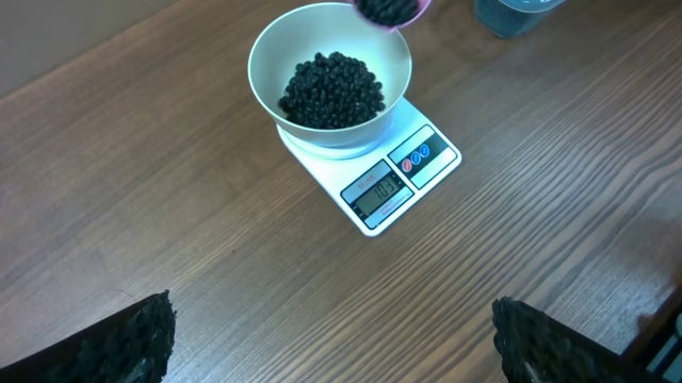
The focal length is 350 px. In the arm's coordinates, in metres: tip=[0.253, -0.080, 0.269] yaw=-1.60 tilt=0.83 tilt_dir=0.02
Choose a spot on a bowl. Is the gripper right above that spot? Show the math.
Bowl: pixel (323, 27)
Going straight down, the gripper lands at: (352, 322)
Gap right in the image ≈ -0.033 m
Gap up in the image ≈ 0.319 m
Image right, in the arm's axes = (cos(yaw), sin(yaw)) = (cos(-1.60), sin(-1.60)) = (-0.029, -1.000)
Image up, in the arm's axes = (-sin(yaw), cos(yaw)) = (1.000, -0.029)
Move = gap right × image right + gap up × image up = -0.033 × (-0.029, -1.000) + 0.319 × (1.000, -0.029) = (0.320, 0.024) m
Goal = tip + move = (0.253, -0.080) + (0.320, 0.024) = (0.573, -0.056) m
Distance to move = √(0.320² + 0.024²) = 0.321 m
Lined up (within 0.02 m)? 0.321 ≥ 0.02, so no
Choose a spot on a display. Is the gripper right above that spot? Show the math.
Display: pixel (385, 189)
Going straight down, the gripper lands at: (352, 322)
Gap right in the image ≈ 0.036 m
Gap up in the image ≈ 0.141 m
Image right, in the arm's axes = (cos(yaw), sin(yaw)) = (cos(-1.60), sin(-1.60)) = (-0.029, -1.000)
Image up, in the arm's axes = (-sin(yaw), cos(yaw)) = (1.000, -0.029)
Move = gap right × image right + gap up × image up = 0.036 × (-0.029, -1.000) + 0.141 × (1.000, -0.029) = (0.140, -0.040) m
Goal = tip + move = (0.253, -0.080) + (0.140, -0.040) = (0.393, -0.120) m
Distance to move = √(0.140² + (-0.040)²) = 0.146 m
Lined up (within 0.02 m)? 0.146 ≥ 0.02, so no
